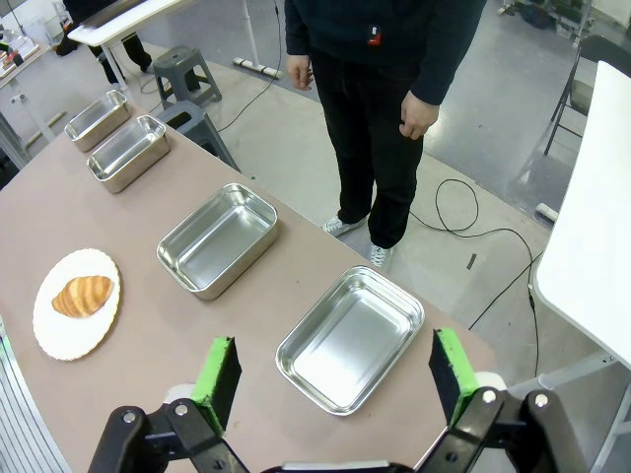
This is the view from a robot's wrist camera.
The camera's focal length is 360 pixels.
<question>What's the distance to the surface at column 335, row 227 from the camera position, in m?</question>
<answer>1.602 metres.</answer>
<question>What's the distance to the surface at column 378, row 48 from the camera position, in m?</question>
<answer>0.661 metres.</answer>
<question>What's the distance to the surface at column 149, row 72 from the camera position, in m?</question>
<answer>2.660 metres.</answer>
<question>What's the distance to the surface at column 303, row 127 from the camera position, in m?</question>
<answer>2.081 metres.</answer>
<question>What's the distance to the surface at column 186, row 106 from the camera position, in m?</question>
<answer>1.553 metres.</answer>
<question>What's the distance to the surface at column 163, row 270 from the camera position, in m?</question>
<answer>0.575 metres.</answer>
